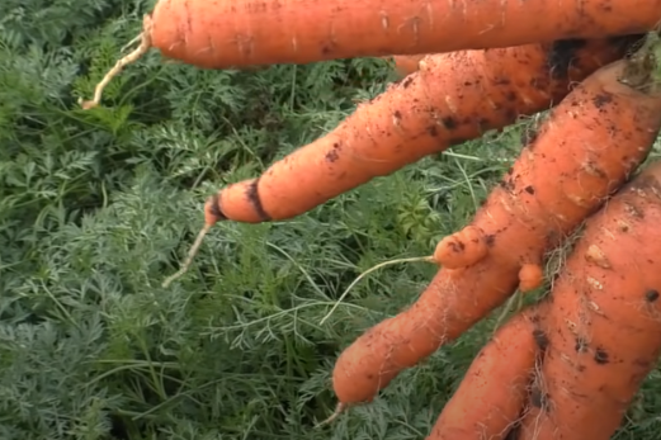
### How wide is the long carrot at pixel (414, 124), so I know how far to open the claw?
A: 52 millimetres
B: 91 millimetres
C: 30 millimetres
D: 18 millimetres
C

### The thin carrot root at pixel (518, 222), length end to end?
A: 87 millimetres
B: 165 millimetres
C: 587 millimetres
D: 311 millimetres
B

